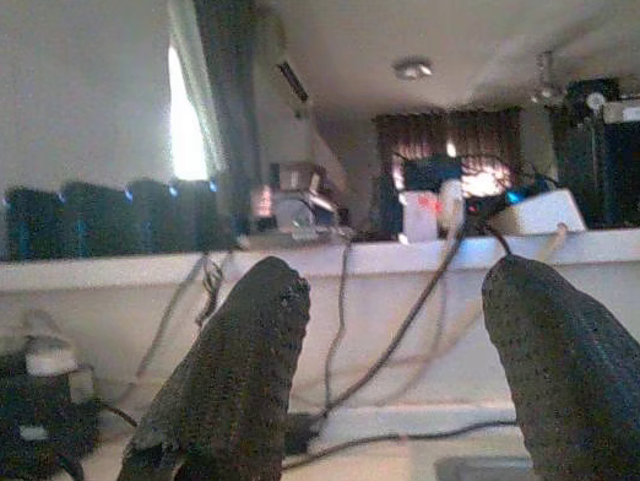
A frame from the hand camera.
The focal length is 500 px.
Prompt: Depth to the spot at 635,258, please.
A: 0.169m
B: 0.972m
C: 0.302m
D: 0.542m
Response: D

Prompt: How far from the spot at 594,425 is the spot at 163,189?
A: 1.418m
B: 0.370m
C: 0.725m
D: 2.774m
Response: C

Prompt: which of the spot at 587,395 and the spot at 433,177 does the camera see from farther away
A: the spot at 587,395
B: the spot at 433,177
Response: B

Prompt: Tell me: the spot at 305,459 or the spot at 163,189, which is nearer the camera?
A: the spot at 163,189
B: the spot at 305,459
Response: B

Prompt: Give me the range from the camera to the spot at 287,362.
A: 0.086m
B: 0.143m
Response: A

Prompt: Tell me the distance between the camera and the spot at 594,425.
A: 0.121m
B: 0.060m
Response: B

